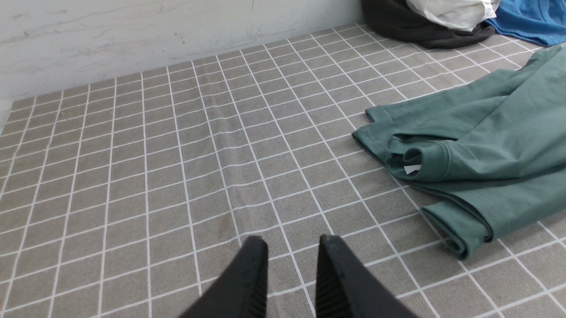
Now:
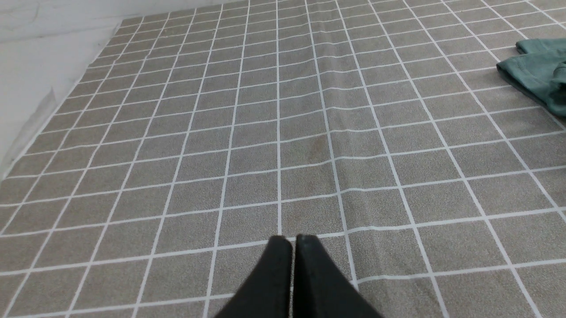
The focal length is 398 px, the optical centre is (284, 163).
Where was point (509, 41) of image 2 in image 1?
[360, 107]
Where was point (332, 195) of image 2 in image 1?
hidden
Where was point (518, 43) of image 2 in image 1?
[366, 110]
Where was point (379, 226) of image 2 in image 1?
[279, 291]
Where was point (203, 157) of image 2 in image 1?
[125, 249]
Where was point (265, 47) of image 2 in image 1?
[165, 126]
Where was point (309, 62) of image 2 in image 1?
[207, 139]
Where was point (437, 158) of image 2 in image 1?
[315, 223]
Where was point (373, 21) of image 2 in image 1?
[256, 93]
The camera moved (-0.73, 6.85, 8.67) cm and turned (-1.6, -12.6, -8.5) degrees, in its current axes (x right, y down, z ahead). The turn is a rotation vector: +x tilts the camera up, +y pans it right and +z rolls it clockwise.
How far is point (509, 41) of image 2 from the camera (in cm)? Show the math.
Same point in image 1: (360, 107)
Lens distortion: small
With the camera's turn undone = (360, 107) rotated by (1.6, 12.6, 8.5) degrees = (466, 111)
Parallax in y = 111 − 41 = 70 px
Pixels from centre = 111 − 163 = -52 px
Depth = (focal length × move down − pixels from centre × move ahead) ÷ parallax = (398 × 6.85 − (-52) × 8.67) ÷ 70 = (2726.3 − (-450.84)) ÷ 70 = 3177.14 ÷ 70 = 45.4 cm
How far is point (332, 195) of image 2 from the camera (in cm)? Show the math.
Same point in image 1: hidden, so can't triangulate
Depth by eye ≈ 31.6 cm
